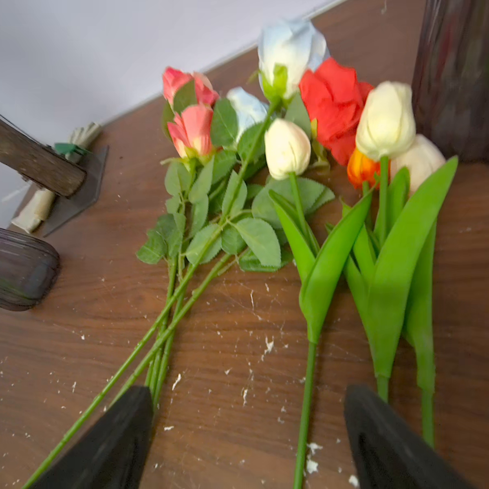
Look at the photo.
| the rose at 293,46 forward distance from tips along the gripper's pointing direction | 24 centimetres |
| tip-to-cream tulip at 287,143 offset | Right 4 centimetres / up 6 centimetres / forward 17 centimetres |
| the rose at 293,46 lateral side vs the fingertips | Right |
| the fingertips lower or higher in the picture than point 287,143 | Lower |
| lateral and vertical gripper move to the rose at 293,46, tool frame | Right 5 centimetres / up 13 centimetres |
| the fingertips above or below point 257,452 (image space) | Above |
